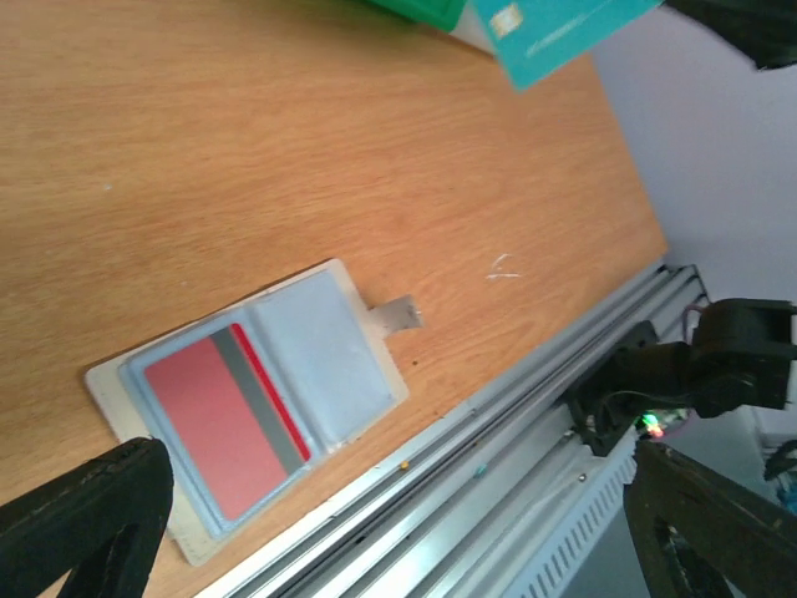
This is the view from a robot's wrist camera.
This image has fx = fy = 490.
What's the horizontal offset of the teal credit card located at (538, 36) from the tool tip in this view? Should be 0.054m to the right.
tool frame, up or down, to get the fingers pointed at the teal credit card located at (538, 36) It's up in the gripper's frame.
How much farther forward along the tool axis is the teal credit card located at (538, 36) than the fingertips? Approximately 0.146m.
